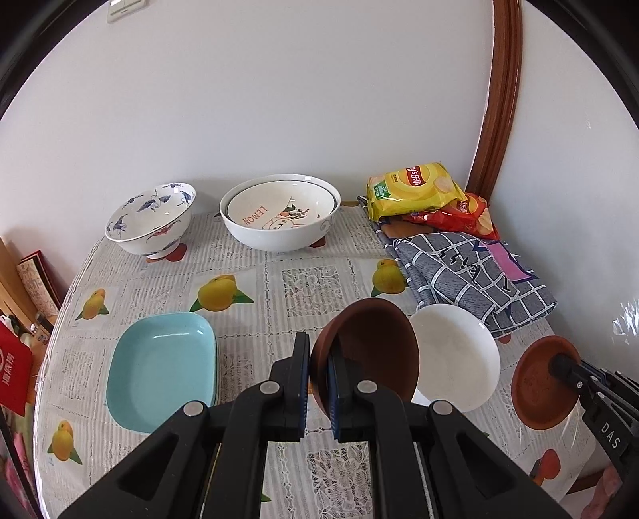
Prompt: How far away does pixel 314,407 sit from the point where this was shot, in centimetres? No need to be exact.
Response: Estimated at 23 centimetres.

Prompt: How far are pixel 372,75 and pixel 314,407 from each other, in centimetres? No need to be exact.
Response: Just about 55 centimetres.

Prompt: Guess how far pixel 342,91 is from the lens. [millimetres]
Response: Roughly 368 millimetres from the viewpoint.

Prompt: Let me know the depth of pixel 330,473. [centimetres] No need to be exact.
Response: Maybe 18 centimetres.

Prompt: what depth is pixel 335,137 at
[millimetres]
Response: Around 433 millimetres.

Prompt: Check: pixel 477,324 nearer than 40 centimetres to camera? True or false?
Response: True

